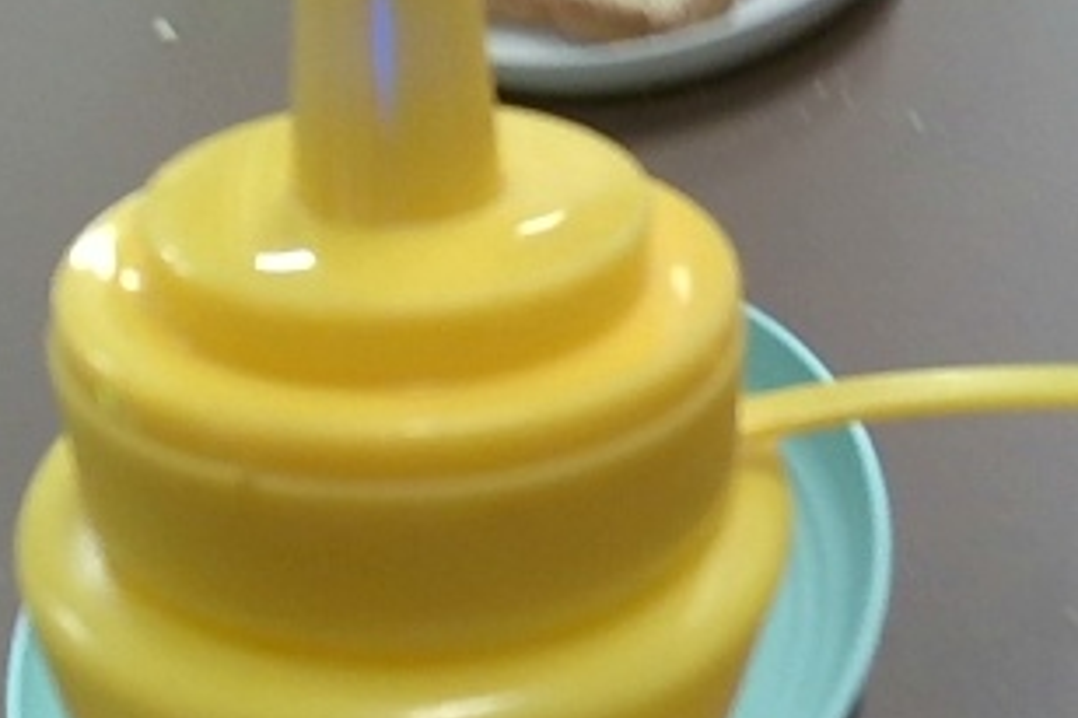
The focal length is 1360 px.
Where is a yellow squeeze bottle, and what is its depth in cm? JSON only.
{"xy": [400, 534], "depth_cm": 6.1}
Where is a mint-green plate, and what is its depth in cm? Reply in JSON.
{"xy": [820, 635], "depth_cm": 27.9}
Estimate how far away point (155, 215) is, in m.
0.07
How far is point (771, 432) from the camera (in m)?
0.24
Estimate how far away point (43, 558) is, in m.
0.07
